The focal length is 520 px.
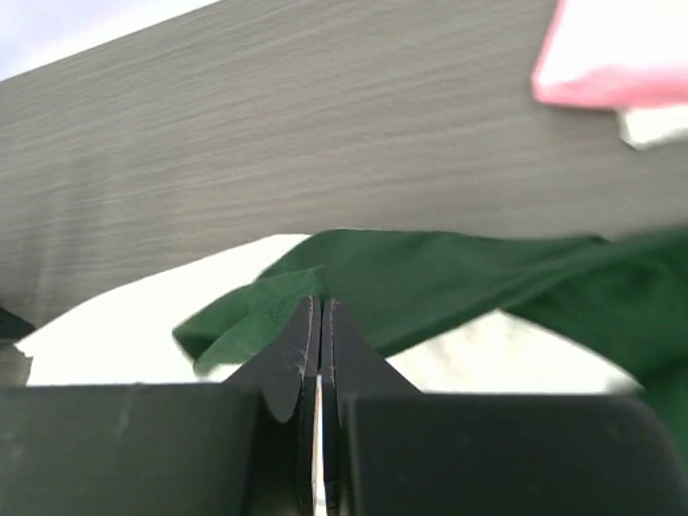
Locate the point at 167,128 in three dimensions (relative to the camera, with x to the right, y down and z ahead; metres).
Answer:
(-0.181, -0.133, 0.524)

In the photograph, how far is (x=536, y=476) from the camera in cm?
3.2

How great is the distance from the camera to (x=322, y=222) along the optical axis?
41.2 cm

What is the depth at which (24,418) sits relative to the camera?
1.30 inches

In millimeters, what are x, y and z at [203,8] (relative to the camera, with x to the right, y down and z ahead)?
(-152, -270, 551)

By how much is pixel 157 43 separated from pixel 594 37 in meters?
0.458

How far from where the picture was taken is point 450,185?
372 millimetres

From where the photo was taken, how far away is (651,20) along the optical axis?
295mm

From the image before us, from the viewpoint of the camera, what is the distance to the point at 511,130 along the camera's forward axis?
0.362 metres

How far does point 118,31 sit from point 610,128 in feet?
1.805

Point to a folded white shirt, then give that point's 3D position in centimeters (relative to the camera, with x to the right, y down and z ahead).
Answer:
(682,126), at (19.5, -7.6, 30.0)

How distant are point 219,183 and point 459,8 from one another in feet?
0.823

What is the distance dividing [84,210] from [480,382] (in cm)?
44.6

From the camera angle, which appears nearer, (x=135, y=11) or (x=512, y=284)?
(x=512, y=284)

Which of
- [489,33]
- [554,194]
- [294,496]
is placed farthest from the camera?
[489,33]

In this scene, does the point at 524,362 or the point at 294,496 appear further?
the point at 524,362

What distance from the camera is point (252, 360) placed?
9.5cm

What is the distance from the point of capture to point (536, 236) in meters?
0.337
